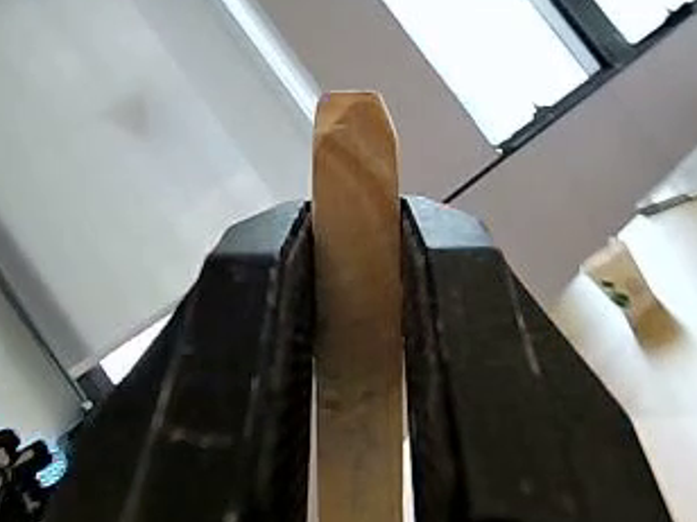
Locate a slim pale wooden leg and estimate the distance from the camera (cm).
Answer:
(358, 403), 9.8 cm

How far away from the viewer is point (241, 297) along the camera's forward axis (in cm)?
7.3

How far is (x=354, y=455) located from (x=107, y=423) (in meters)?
0.045

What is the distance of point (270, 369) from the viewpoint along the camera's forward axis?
65 mm

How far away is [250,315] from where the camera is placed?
70mm

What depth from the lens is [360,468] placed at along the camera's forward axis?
0.100 metres

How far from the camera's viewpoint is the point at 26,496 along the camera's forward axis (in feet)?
0.940

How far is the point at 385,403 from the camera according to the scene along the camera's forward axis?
0.098 meters

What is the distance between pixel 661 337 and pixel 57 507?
33.80 inches

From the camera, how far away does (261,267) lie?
0.260 ft

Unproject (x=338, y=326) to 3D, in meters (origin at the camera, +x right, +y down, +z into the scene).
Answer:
(-0.001, 0.009, 0.095)

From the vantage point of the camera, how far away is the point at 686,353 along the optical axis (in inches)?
29.59

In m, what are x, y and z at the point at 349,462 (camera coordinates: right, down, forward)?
(0.000, 0.028, 0.100)
